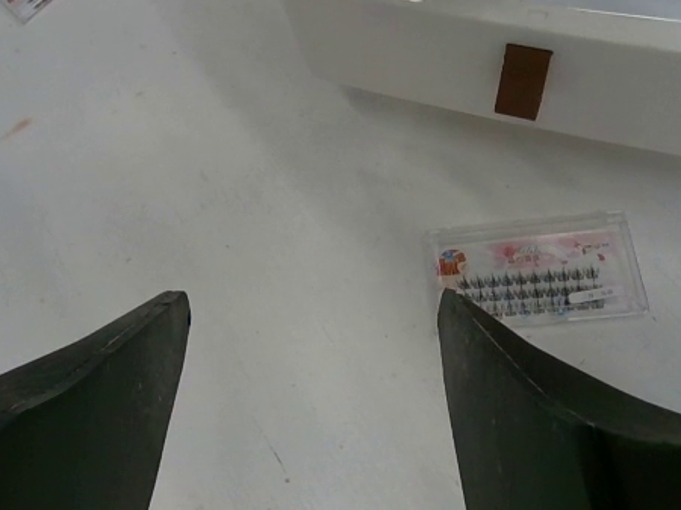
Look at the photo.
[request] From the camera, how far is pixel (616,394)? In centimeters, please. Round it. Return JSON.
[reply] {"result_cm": 9}
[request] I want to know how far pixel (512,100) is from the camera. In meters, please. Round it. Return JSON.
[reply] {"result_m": 0.28}
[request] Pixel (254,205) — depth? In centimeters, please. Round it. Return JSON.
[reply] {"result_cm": 41}
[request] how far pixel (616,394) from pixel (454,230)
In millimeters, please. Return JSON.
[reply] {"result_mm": 289}
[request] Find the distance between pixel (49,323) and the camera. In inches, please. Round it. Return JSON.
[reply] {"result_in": 16}
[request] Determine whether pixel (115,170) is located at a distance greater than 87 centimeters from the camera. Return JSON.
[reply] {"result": false}
